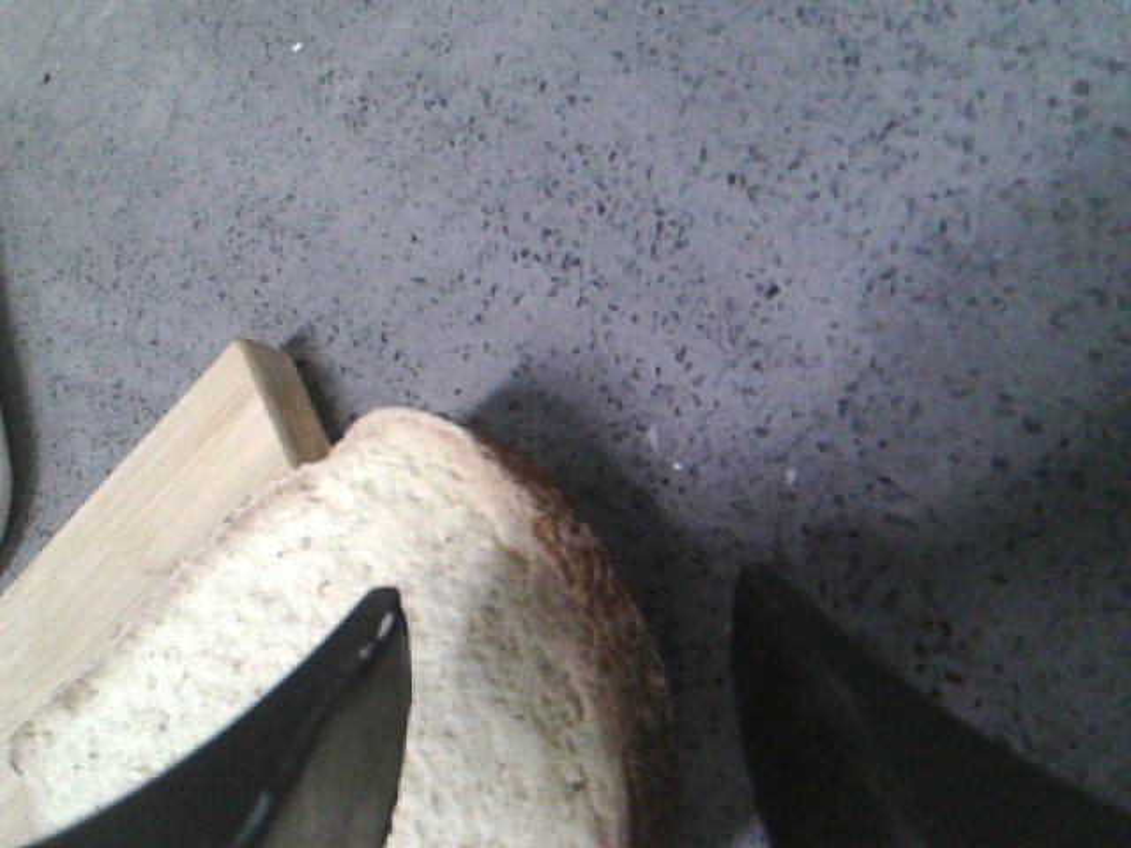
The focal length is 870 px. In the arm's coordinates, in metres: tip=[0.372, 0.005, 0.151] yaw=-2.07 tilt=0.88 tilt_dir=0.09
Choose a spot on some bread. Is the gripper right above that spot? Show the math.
Bread: pixel (536, 746)
Where the gripper would land: (639, 647)
Error right in the image ≈ -0.017 m
Error up in the image ≈ -0.014 m
Image right, in the arm's axes = (cos(yaw), sin(yaw)) = (cos(-2.07), sin(-2.07)) = (-0.479, -0.878)
Image up, in the arm's axes = (-sin(yaw), cos(yaw)) = (0.878, -0.479)
Move = error right * image right + error up * image up = -0.017 * (-0.479, -0.878) + (-0.014) * (0.878, -0.479) = (-0.004, 0.022) m
Target = tip + move = (0.372, 0.005) + (-0.004, 0.022) = (0.368, 0.027) m
Distance to move = sqrt((-0.004)^2 + 0.022^2) = 0.022 m
Lined up (within 0.02 m)? 0.022 >= 0.02, so no
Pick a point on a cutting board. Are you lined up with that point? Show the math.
Cutting board: pixel (241, 428)
Where the gripper would land: (639, 647)
Error right in the image ≈ -0.111 m
Error up in the image ≈ 0.057 m
Image right, in the arm's axes = (cos(yaw), sin(yaw)) = (cos(-2.07), sin(-2.07)) = (-0.479, -0.878)
Image up, in the arm's axes = (-sin(yaw), cos(yaw)) = (0.878, -0.479)
Move = error right * image right + error up * image up = -0.111 * (-0.479, -0.878) + 0.057 * (0.878, -0.479) = (0.103, 0.070) m
Target = tip + move = (0.372, 0.005) + (0.103, 0.070) = (0.475, 0.075) m
Distance to move = sqrt(0.103^2 + 0.070^2) = 0.125 m
Lined up (within 0.02 m)? 0.125 >= 0.02, so no
